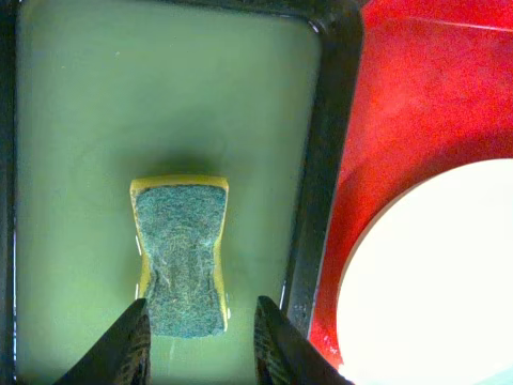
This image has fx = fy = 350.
Q1. In a straight line, how far is the sponge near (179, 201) from the fingertips? A rough figure will do. Tell me briefly.
A1. 102 millimeters, roughly.

